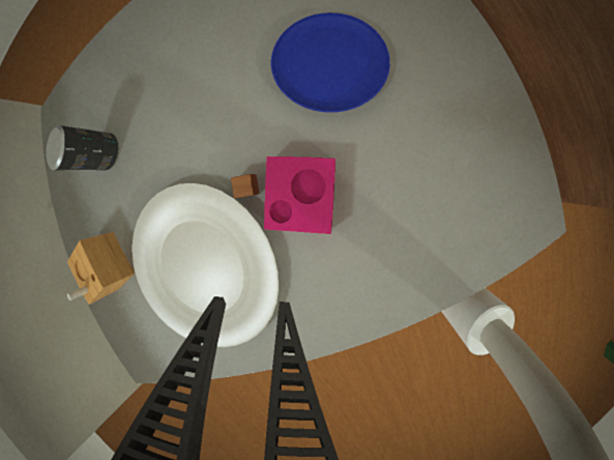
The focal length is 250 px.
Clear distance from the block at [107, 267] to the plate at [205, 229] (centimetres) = 2 centimetres
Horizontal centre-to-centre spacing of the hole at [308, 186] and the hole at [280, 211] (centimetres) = 4 centimetres
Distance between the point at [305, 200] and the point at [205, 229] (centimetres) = 15 centimetres
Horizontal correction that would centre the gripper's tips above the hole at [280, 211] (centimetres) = 4 centimetres
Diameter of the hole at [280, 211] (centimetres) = 3 centimetres
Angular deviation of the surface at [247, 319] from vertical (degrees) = 74°
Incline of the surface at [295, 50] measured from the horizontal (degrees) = 1°
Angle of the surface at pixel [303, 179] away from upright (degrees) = 89°
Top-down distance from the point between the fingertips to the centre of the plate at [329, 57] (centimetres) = 22 centimetres
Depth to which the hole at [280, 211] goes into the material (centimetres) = 1 centimetre
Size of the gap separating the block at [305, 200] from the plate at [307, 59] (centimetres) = 6 centimetres
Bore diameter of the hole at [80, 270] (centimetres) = 4 centimetres
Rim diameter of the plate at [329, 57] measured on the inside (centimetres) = 15 centimetres
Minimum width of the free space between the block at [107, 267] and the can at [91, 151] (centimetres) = 11 centimetres
